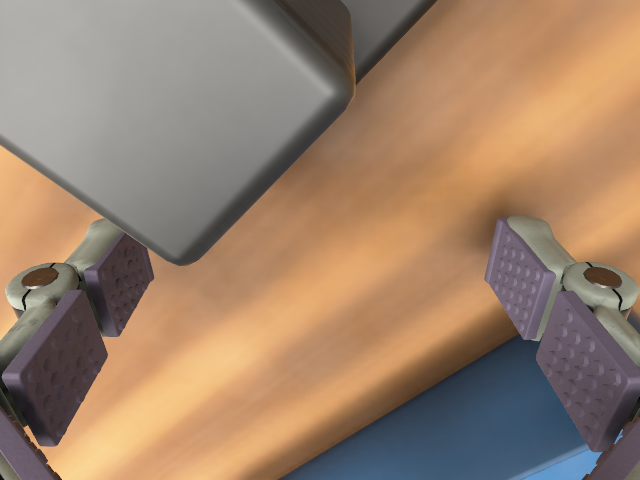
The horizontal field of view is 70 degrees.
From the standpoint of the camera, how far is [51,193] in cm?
15.0

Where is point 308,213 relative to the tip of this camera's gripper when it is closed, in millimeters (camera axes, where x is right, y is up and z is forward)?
(-4, 10, 10)

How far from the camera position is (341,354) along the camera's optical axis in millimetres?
182

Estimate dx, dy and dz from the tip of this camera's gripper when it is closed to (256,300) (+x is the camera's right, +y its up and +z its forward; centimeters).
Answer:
(-2.4, -2.1, 3.0)

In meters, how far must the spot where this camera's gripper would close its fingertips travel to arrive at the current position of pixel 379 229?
0.023

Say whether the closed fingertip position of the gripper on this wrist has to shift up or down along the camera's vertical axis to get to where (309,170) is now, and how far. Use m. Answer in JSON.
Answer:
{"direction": "up", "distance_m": 0.023}

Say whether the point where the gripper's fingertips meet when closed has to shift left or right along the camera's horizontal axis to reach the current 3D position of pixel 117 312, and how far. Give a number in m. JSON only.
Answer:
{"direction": "left", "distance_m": 0.054}

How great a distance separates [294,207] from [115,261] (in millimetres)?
56

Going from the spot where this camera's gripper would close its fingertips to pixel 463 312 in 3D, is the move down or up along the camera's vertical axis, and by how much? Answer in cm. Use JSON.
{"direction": "down", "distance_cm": 2.5}

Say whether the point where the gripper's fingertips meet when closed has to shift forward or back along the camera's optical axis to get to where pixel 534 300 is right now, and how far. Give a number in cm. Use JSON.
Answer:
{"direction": "back", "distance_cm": 2.6}

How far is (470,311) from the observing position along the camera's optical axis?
168 millimetres

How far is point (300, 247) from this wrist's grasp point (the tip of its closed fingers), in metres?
0.018

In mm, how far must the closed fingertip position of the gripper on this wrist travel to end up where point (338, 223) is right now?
14

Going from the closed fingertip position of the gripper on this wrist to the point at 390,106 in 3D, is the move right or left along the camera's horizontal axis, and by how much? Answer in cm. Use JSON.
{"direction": "right", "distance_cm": 1.9}

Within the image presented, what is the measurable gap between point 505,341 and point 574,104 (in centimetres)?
8.8

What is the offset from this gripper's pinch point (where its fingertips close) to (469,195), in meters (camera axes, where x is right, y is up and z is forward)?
(0.046, 0.016, 0.003)

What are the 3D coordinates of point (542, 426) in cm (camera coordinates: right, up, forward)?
(6.7, -5.7, 14.0)

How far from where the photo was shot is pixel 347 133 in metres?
0.135

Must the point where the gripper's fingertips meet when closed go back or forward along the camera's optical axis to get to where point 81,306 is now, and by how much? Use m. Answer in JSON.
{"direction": "back", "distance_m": 0.035}

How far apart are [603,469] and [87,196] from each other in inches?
3.10
